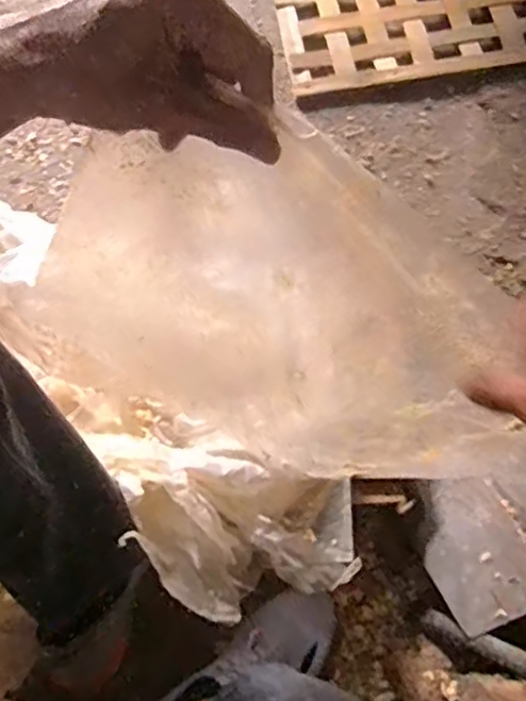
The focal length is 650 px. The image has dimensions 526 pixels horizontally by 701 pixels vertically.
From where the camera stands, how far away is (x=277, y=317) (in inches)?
17.19

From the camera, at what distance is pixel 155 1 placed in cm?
28.0

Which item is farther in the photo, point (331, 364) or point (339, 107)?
point (339, 107)

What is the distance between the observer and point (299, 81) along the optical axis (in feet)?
3.286

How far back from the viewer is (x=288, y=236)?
38.3cm

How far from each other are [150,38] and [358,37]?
850mm

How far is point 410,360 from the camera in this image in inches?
16.95

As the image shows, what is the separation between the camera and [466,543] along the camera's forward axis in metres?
0.757

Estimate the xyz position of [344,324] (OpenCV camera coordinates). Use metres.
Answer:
(0.053, -0.017, 0.421)

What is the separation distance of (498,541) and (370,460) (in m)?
0.305

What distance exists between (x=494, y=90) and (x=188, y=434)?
725 mm

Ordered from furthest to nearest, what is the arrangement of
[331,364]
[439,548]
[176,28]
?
[439,548]
[331,364]
[176,28]

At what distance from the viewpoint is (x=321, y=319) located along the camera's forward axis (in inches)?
16.72

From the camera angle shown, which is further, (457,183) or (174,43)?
(457,183)

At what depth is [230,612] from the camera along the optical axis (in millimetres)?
621

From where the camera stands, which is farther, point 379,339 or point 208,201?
point 379,339

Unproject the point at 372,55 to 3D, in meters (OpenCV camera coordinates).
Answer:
(0.178, -0.480, 1.015)

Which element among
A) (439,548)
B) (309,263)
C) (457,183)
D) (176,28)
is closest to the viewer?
(176,28)

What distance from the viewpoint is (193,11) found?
0.286m

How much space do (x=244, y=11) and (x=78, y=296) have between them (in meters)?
0.852

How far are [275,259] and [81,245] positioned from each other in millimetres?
116

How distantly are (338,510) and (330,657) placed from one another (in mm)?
223

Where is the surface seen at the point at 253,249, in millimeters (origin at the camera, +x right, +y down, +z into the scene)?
(-6, -63, 395)
